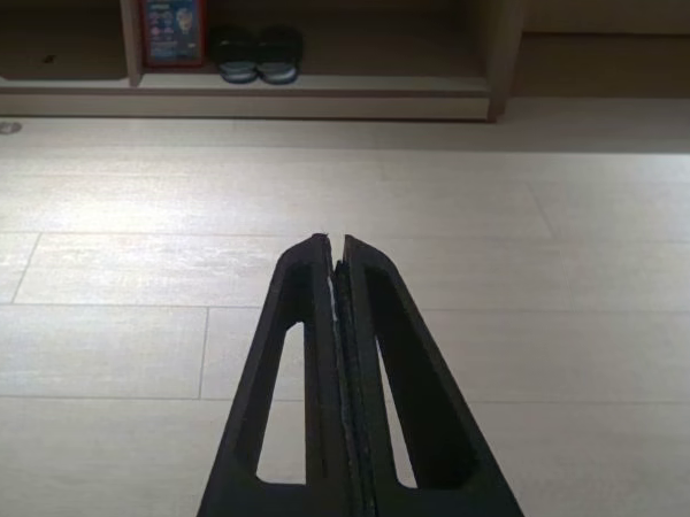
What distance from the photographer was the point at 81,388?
1.008m

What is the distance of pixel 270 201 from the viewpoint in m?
1.424

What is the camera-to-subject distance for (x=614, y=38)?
86.21 inches

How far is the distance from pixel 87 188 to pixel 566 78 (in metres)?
1.213

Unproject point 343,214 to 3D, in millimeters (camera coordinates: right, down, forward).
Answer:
(-6, -83, 1403)

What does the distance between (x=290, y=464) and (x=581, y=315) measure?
574 mm

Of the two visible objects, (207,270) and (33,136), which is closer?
(207,270)

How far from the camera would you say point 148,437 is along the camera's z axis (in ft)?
3.126

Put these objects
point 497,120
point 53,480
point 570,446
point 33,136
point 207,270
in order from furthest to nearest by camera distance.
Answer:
point 497,120
point 33,136
point 207,270
point 570,446
point 53,480

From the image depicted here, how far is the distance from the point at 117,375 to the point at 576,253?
815mm

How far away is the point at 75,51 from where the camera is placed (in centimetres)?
174.4

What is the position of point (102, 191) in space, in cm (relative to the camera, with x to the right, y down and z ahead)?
(-46.9, -13.2, 141.2)

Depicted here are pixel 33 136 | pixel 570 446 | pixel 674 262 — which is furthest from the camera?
pixel 33 136

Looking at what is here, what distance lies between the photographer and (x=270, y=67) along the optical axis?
1676mm

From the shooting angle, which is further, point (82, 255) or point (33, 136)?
point (33, 136)

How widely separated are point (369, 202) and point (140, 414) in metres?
0.642

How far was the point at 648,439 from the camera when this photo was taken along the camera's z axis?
102.7 cm

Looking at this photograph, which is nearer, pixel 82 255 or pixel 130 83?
pixel 82 255

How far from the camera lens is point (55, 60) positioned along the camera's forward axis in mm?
1693

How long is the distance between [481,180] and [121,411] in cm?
87.6

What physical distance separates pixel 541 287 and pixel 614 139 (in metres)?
0.592

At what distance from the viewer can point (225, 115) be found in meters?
1.671

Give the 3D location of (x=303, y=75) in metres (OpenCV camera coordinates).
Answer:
(-0.099, -0.415, 1.706)
